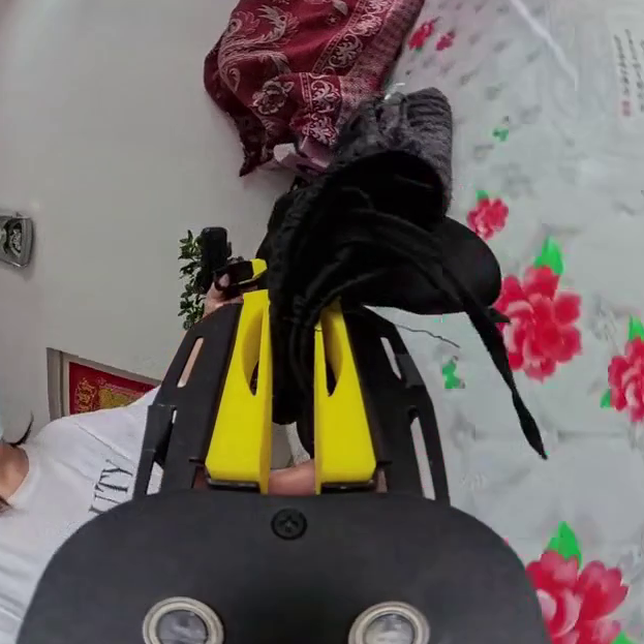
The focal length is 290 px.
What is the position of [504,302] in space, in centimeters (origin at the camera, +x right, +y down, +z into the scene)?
(28.2, -2.5, 40.2)

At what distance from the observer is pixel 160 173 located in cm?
124.9

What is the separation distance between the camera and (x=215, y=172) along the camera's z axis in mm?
1335

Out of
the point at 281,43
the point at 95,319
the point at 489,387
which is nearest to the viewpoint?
the point at 489,387

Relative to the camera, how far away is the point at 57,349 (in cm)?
145.1

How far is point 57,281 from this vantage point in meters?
1.274

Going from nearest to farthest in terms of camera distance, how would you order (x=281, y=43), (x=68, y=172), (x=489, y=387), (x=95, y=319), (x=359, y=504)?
(x=359, y=504) < (x=489, y=387) < (x=281, y=43) < (x=68, y=172) < (x=95, y=319)

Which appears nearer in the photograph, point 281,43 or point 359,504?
point 359,504

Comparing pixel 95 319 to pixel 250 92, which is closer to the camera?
pixel 250 92

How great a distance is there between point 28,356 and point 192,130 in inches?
76.21

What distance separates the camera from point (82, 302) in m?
1.384

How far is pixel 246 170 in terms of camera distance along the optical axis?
1348 millimetres

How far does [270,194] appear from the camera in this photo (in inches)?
57.43

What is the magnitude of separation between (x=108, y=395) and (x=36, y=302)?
35.35 inches

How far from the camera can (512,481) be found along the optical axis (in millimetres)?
312

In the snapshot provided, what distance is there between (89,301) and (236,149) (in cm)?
127.2

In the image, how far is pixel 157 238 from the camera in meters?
1.386

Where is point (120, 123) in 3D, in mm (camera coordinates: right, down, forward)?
(-1044, -1054, 1059)

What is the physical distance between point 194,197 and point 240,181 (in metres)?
0.264

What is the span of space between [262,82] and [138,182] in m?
0.867

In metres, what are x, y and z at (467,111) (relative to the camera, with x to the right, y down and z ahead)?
(0.353, -0.464, 0.514)

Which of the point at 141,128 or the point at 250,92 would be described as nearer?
the point at 250,92

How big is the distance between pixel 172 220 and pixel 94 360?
113.2cm
